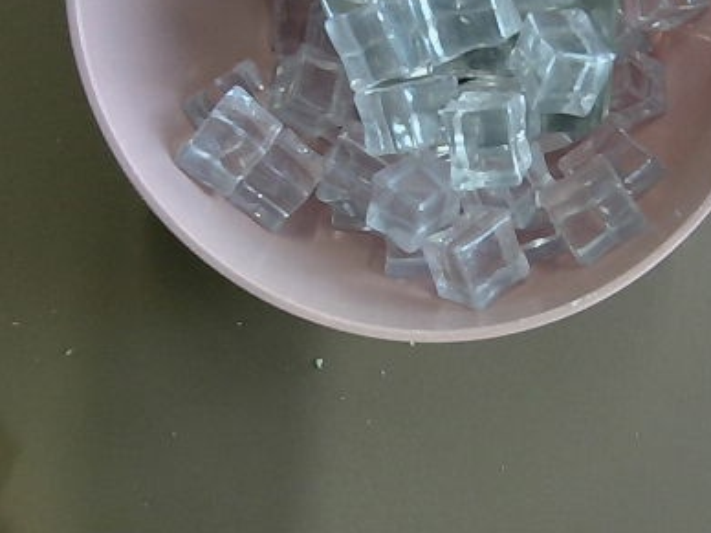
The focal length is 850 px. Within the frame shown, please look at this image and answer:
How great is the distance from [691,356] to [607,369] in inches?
1.34

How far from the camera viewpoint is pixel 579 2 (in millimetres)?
238

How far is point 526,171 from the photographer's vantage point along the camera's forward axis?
0.840 ft

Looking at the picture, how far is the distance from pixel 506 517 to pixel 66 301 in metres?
0.196

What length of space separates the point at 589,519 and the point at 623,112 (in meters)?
0.166

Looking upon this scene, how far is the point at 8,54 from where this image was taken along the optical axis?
0.342 meters

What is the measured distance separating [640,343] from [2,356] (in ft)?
0.833

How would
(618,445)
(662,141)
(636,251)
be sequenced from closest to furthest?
(636,251) → (662,141) → (618,445)

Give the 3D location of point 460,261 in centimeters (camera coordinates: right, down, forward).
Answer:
(3.2, -0.2, 25.2)

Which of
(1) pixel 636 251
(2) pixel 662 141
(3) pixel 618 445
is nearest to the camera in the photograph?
(1) pixel 636 251

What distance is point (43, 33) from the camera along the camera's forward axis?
1.116ft

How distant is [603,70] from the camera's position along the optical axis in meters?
0.233

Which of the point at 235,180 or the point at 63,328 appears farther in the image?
the point at 63,328

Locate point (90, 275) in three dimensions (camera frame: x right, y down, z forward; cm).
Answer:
(-10.4, 0.3, 34.8)

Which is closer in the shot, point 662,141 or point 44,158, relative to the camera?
point 662,141

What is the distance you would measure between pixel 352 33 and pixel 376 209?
54 mm

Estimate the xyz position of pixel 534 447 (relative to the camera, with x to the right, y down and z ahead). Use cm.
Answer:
(7.2, 7.3, 33.8)

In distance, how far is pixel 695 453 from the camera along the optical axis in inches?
13.06

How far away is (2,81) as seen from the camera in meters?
0.343

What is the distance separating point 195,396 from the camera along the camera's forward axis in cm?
34.9

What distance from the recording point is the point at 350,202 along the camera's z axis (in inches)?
11.07

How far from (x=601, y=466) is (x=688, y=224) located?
140 millimetres

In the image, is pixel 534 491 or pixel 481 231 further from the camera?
pixel 534 491
